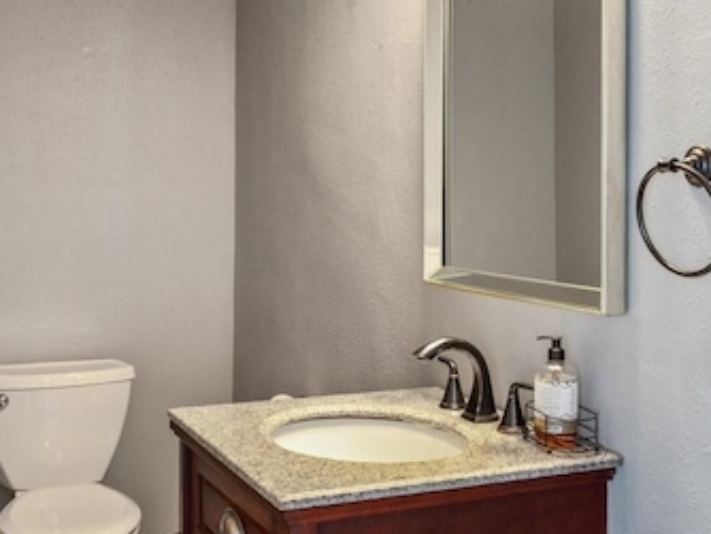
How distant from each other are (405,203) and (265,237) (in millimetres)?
894

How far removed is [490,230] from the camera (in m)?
1.84

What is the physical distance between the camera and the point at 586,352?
1597 millimetres

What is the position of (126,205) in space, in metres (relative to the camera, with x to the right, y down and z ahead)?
(-0.68, -0.19, 3.10)

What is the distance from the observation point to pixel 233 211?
3228 millimetres

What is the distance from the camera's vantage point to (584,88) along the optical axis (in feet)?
5.07

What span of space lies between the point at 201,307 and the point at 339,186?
921mm

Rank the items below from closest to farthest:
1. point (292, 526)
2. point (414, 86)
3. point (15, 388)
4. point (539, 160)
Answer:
point (292, 526), point (539, 160), point (414, 86), point (15, 388)

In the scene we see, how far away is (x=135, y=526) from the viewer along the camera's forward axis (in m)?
2.54

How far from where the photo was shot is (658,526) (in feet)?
4.76

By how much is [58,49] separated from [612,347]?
6.75 feet

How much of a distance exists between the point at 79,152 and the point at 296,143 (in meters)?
0.73

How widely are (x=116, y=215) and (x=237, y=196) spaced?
0.37 meters

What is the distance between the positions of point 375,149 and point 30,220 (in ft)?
4.02

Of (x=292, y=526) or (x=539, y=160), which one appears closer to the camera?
(x=292, y=526)

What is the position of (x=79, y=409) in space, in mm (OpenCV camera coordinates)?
(-737, 378, 2823)

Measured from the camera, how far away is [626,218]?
149 centimetres

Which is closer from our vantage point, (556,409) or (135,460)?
(556,409)

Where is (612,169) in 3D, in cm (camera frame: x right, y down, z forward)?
(37, -14, 148)

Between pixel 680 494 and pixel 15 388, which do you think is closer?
pixel 680 494

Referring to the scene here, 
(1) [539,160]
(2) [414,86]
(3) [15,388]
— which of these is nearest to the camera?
(1) [539,160]

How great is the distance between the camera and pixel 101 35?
304cm

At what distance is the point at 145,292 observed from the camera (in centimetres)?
314
